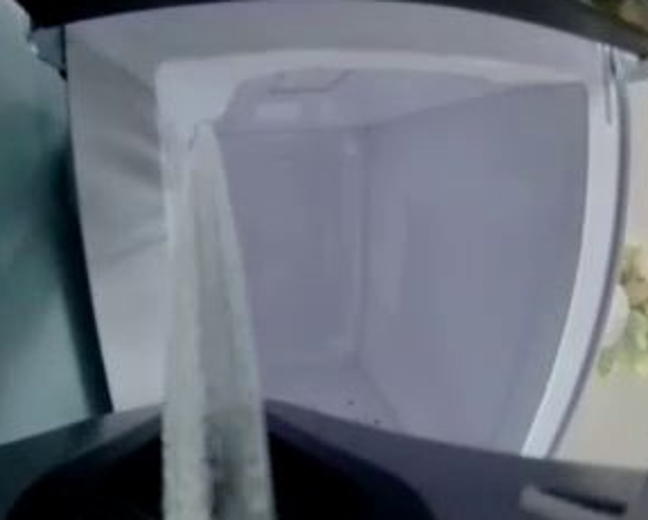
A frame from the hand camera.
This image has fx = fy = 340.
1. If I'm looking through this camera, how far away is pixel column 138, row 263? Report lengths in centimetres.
10.4 cm
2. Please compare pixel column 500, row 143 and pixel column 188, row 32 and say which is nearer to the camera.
pixel column 188, row 32
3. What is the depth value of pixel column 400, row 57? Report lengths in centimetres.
11.1 cm
